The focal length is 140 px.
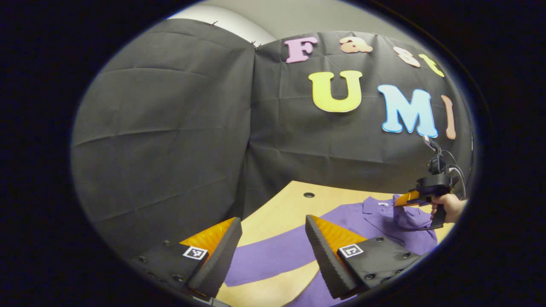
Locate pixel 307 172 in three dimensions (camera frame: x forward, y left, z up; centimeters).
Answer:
(88.5, -23.1, -12.1)

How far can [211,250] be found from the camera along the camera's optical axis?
73 mm

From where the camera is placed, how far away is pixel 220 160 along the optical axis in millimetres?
955

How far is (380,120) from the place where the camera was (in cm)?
58.7

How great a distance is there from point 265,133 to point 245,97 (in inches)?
17.50

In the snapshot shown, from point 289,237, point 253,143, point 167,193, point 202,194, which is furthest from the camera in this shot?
point 253,143

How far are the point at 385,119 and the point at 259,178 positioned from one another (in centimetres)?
107.1

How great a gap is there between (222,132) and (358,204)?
1000 mm

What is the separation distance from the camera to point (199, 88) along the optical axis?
29.90 inches

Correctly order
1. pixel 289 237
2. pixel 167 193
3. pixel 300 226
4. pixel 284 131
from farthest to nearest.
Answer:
pixel 284 131
pixel 167 193
pixel 300 226
pixel 289 237

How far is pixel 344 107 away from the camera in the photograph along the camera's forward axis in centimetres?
71.9

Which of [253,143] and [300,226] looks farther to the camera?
[253,143]

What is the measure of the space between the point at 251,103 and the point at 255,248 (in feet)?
3.990

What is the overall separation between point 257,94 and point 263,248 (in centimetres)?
124.4

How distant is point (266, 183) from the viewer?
1.113m

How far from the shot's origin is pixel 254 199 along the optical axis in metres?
1.221

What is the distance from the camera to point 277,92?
100.2cm

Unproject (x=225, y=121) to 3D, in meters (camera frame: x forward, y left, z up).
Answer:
(0.971, 0.365, 0.299)

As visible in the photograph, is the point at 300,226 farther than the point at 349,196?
No

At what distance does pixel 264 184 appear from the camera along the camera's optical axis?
112.8 cm

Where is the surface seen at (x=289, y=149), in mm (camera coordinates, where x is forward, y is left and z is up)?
(954, -118, 50)

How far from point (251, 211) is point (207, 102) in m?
1.187

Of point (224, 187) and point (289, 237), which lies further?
point (224, 187)
